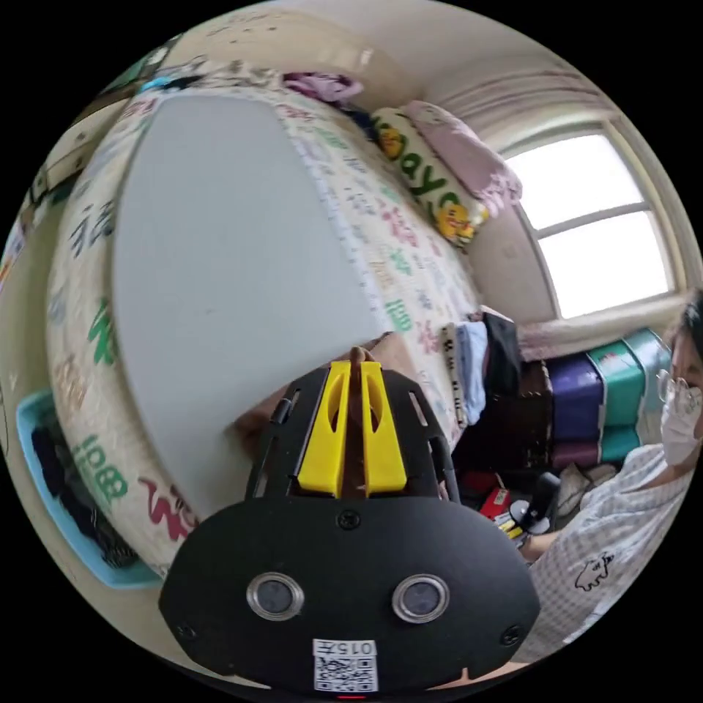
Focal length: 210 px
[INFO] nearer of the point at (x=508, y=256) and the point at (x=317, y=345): point at (x=317, y=345)
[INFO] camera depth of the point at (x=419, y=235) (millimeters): 756
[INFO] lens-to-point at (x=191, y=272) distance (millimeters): 210
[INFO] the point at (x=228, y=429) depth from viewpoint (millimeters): 216
